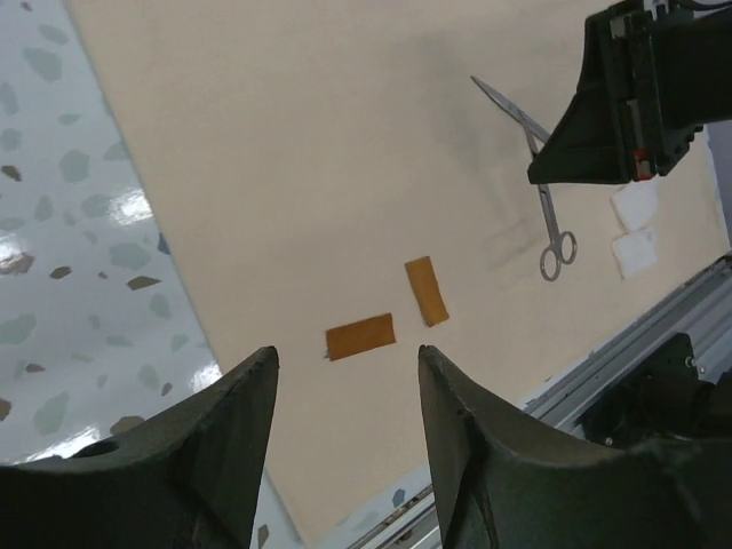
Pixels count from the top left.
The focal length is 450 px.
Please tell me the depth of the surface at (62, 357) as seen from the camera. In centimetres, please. roughly 25.6 cm
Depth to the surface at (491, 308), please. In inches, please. roughly 15.8 in
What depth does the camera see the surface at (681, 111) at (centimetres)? roughly 24.1 cm
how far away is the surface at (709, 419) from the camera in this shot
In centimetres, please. roughly 41.1 cm
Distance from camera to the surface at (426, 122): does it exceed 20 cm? yes
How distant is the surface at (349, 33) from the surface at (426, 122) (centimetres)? roughly 8.9 cm
